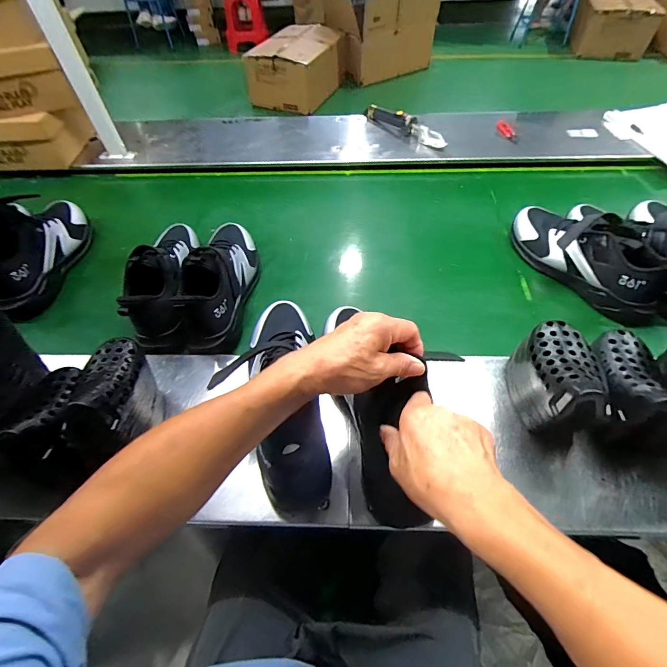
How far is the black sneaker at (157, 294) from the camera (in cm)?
61.9
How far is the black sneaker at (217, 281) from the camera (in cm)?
61.9
